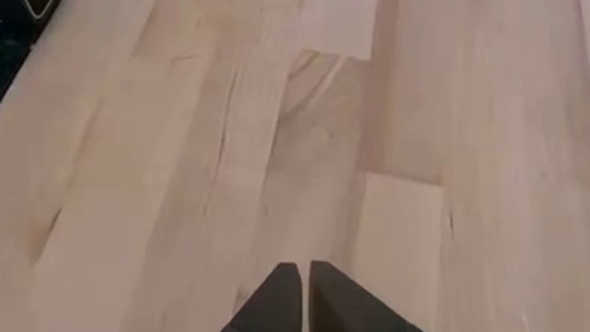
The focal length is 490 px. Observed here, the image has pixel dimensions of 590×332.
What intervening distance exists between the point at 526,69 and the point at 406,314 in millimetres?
181

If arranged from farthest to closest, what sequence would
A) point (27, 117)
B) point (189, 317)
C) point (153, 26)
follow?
1. point (153, 26)
2. point (27, 117)
3. point (189, 317)

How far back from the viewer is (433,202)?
0.255m

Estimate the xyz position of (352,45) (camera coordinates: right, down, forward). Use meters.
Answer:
(0.034, -0.073, 0.307)

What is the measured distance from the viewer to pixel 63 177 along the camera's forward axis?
23.7 centimetres

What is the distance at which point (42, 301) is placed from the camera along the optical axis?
0.204 m

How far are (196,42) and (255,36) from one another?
36 mm

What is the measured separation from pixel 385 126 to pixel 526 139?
8.1 centimetres

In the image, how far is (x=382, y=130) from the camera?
0.276 metres

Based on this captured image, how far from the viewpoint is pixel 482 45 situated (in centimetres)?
32.0

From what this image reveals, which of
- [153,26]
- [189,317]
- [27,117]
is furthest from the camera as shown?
[153,26]

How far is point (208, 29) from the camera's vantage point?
0.300 m

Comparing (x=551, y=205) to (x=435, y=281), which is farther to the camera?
(x=551, y=205)

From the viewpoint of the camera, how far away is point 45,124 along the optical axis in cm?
25.1

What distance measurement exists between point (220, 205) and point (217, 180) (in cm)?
1.5

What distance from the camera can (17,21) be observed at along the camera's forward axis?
0.887 ft

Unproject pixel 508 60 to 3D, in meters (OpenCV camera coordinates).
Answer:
(0.131, -0.065, 0.316)

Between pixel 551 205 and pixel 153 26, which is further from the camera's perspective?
pixel 153 26

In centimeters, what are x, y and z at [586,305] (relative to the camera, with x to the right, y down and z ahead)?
(13.8, 6.7, 23.6)

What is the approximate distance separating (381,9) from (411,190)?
133 millimetres

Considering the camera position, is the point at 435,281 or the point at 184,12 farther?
the point at 184,12

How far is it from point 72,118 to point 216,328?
0.137m

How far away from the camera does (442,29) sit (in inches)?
12.76
